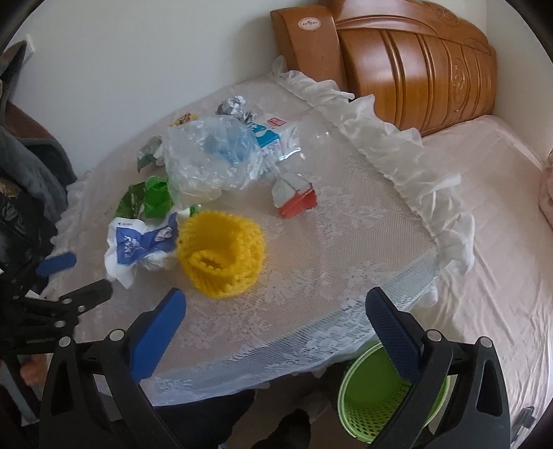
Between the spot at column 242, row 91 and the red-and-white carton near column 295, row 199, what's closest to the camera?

red-and-white carton near column 295, row 199

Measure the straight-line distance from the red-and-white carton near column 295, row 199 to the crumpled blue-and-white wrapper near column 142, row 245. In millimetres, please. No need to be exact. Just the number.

166

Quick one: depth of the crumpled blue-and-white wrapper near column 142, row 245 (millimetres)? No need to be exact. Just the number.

198

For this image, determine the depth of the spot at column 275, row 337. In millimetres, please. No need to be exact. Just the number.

169

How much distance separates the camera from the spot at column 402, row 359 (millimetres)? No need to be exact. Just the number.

64

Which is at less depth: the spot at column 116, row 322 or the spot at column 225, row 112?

spot at column 116, row 322

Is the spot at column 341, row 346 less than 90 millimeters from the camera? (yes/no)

no

